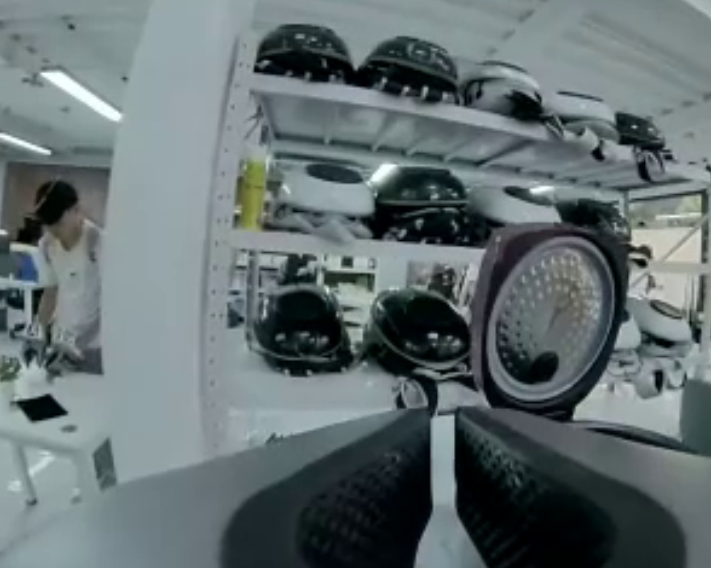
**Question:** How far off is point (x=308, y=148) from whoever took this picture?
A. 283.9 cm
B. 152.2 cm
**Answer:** B

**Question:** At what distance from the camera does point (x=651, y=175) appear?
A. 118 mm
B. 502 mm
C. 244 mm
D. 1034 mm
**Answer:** D

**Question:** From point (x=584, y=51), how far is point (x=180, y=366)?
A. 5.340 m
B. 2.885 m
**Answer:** B

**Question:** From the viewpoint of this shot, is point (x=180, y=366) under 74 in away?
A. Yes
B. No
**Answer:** A

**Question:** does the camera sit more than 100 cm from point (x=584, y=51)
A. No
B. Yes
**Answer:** B

